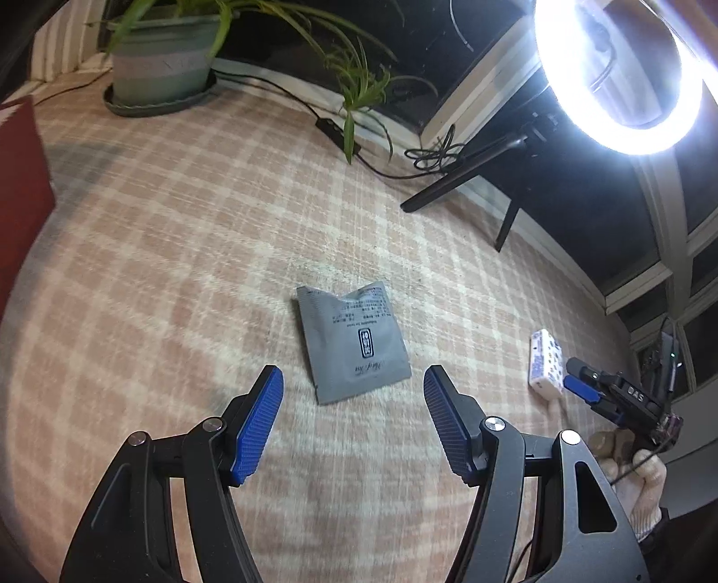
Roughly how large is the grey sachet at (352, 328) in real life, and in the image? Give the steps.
True span ≈ 6.5 cm
Edge pixels: (345, 295), (366, 392)
Apparent span = √((366 - 345)² + (392 - 295)²) = 99 px
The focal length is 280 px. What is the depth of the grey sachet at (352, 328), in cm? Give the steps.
Distance from the camera = focal length · true span / apparent span = 280 · 6.5 / 99 = 18.4 cm
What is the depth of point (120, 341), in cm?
11.1
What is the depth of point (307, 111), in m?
0.30
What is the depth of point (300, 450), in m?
0.14
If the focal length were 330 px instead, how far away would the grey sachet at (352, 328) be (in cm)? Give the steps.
Distance from the camera = focal length · true span / apparent span = 330 · 6.5 / 99 = 21.7 cm
